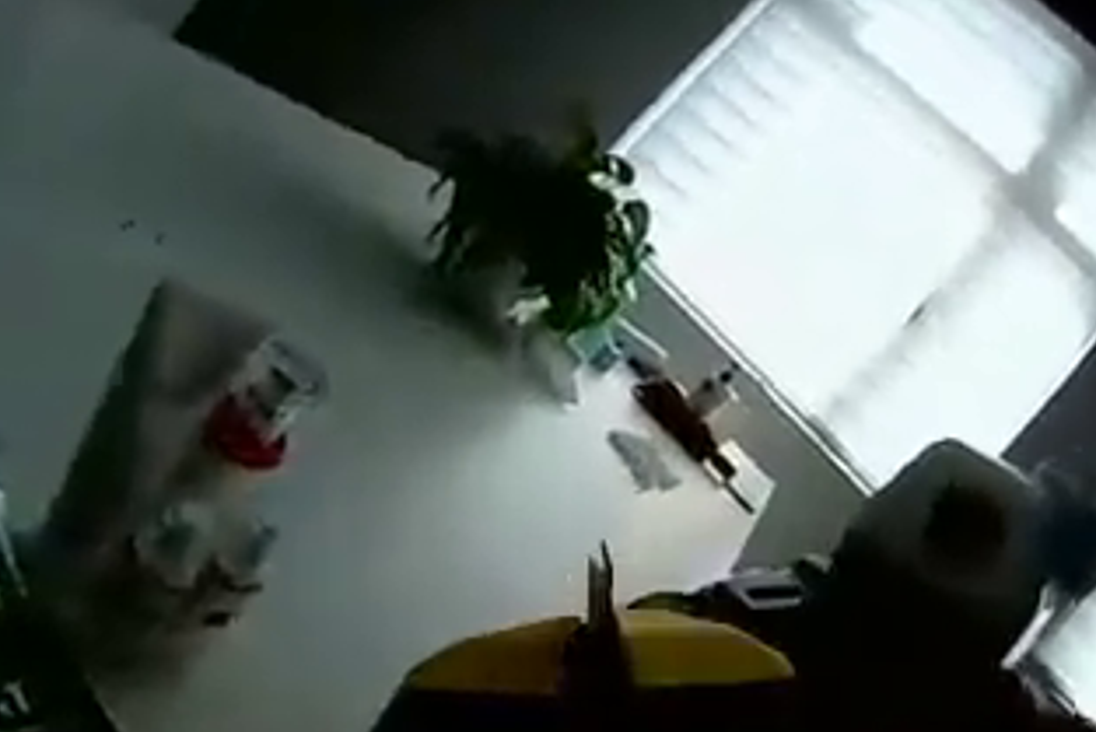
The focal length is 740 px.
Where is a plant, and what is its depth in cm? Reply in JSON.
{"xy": [558, 218], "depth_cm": 109.3}
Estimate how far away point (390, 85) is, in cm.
300.8
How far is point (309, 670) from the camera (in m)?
0.37
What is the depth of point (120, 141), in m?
0.68
